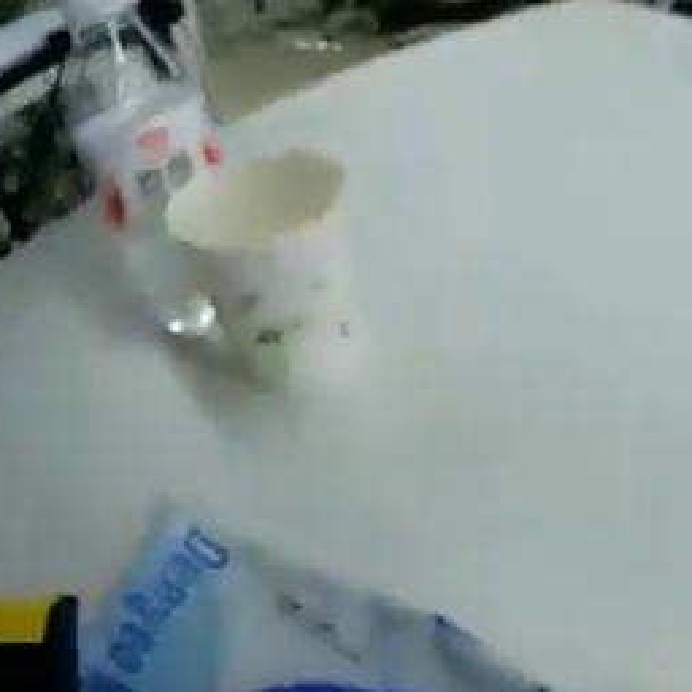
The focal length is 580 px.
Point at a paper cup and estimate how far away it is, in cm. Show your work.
Location: (252, 204)
Endpoints: (251, 161), (270, 382)
Size in pixels = sqrt((270 - 251)^2 + (382 - 161)^2) = 222 px
Physical size: about 9.3 cm
Distance = focal length * physical size / size in pixels = 580 * 9.3 / 222 = 24.3 cm
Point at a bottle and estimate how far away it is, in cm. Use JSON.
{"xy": [139, 117], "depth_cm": 19.5}
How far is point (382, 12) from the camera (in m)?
2.975
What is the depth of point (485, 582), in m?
0.176
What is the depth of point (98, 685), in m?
0.148
